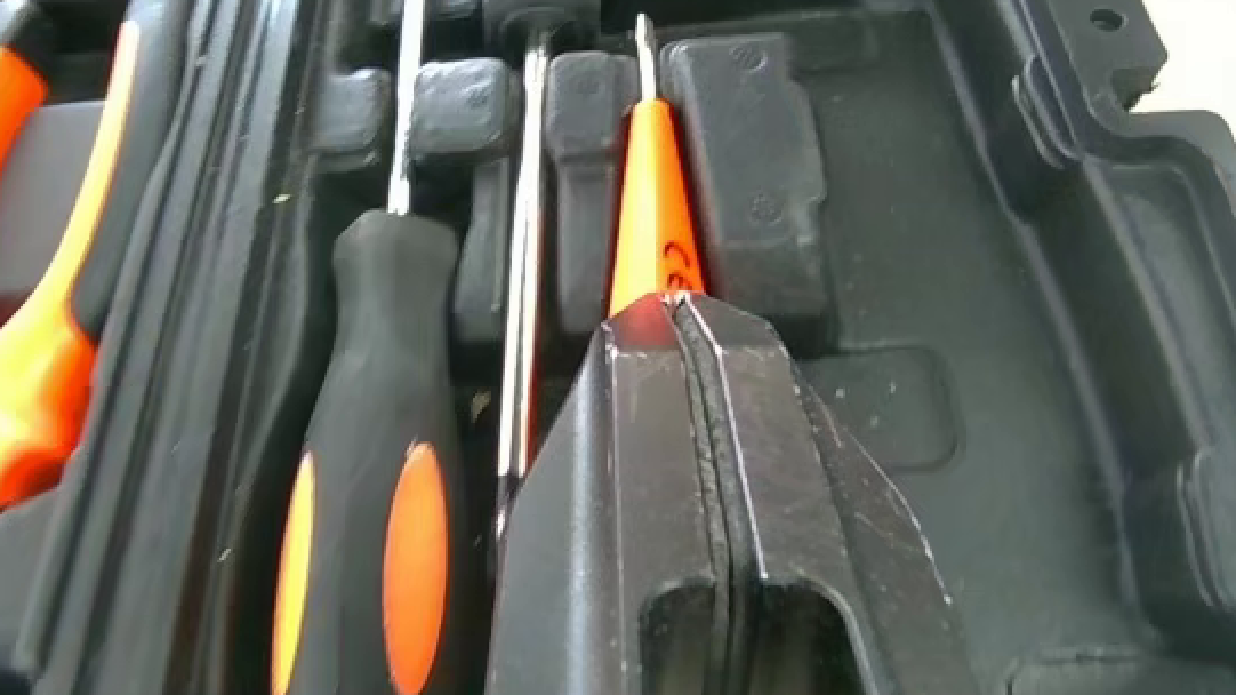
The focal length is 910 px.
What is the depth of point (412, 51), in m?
0.152
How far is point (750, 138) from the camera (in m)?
0.133
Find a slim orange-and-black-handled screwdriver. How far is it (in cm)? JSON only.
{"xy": [659, 259], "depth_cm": 11.8}
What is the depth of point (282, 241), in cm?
13.4
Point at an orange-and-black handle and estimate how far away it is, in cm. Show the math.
Location: (375, 552)
Edges: (288, 513), (461, 527)
Size in the image = √((461 − 288)² + (527 − 513)²) = 174 px
Actual size ≈ 2.1 cm
Distance from the camera = focal length × actual size ÷ size in the image = 910 × 2.1 ÷ 174 = 11.0 cm
